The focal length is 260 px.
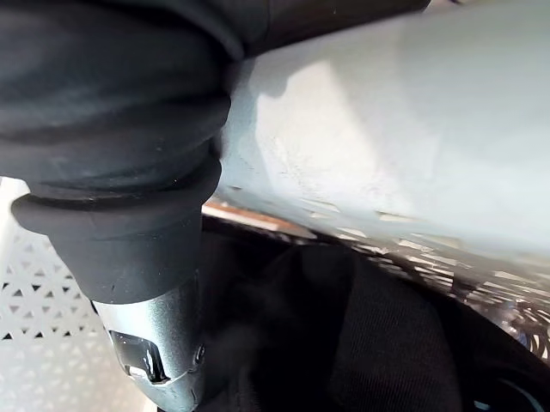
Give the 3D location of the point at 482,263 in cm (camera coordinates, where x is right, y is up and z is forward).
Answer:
(5.4, -1.2, 6.6)

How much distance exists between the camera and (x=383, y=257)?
0.090 meters

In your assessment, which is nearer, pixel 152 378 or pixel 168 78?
pixel 168 78

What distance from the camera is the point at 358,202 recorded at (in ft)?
0.209

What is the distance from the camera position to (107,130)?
5.0cm

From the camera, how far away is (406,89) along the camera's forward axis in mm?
45

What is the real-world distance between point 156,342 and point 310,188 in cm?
6.8

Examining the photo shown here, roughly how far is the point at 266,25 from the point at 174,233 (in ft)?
0.165

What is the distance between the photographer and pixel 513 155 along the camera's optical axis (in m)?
0.041

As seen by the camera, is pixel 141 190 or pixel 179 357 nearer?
pixel 141 190

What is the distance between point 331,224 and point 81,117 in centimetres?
6.5

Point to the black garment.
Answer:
[343,344]

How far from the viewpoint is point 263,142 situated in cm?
6.7

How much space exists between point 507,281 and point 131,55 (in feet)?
0.346

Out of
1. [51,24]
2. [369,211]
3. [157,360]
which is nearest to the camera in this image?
[51,24]

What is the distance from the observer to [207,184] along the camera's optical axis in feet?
0.207

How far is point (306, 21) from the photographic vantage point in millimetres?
52

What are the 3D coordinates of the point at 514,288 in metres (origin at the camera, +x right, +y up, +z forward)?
(0.074, -0.022, 0.078)
